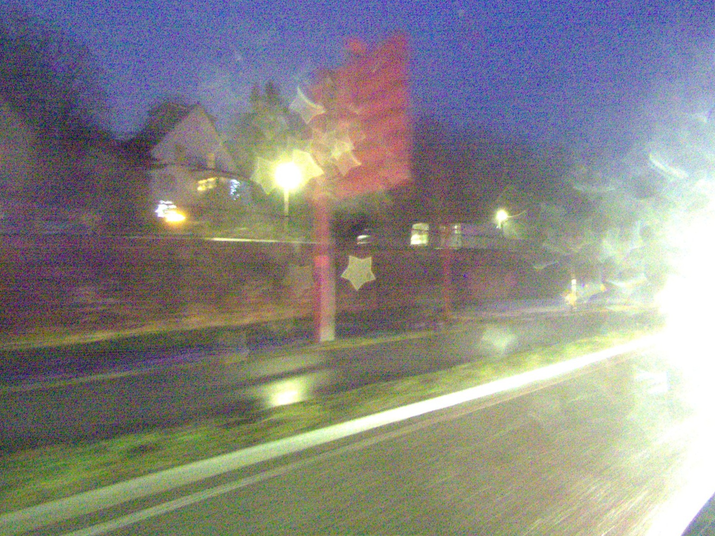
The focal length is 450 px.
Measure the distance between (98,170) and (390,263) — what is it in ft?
59.8

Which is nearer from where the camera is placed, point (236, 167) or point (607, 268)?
point (607, 268)

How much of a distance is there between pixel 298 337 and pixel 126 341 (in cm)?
414

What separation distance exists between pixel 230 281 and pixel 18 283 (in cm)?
547

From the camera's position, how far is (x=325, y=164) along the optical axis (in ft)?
28.8

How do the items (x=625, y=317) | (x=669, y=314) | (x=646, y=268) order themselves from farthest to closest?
(x=646, y=268), (x=669, y=314), (x=625, y=317)

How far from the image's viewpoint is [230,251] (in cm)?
1445

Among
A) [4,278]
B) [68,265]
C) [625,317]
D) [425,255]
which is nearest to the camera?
[4,278]

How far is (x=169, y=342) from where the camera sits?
1048 centimetres

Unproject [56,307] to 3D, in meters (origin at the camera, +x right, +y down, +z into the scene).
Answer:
(-6.87, 0.88, 10.56)

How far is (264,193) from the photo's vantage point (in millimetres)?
37307

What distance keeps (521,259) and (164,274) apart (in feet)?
101

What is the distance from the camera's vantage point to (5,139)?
3113cm

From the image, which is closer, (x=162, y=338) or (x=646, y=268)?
(x=162, y=338)

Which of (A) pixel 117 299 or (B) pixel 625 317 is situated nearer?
(A) pixel 117 299

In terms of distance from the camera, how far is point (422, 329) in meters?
10.6

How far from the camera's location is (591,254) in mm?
42682

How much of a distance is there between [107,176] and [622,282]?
4072 cm

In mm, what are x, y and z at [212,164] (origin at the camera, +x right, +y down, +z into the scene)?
(-13595, -9380, 42471)

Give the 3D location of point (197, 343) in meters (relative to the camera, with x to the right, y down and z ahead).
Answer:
(-3.55, 1.63, 10.11)

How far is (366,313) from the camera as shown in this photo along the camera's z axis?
705 inches

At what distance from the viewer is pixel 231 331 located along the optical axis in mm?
12526

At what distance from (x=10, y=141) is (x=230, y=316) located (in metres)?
27.8
